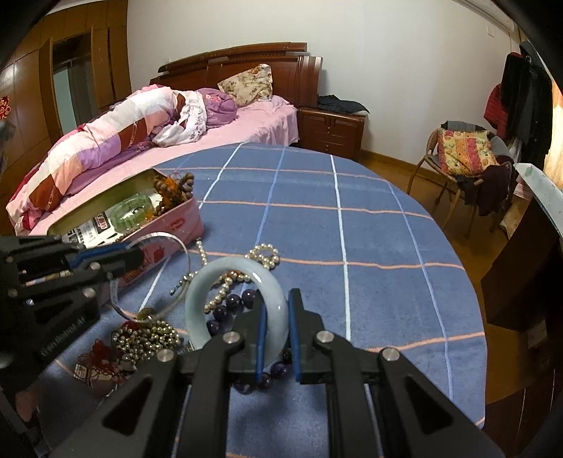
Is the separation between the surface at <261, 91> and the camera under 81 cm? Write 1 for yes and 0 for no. 0
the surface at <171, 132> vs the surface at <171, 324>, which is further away the surface at <171, 132>
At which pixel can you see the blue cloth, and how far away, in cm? <369, 239>, 22 cm
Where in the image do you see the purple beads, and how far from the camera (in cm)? <233, 303>, 17 cm
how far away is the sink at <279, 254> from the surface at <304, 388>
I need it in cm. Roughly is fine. I don't see the sink anywhere in the frame.
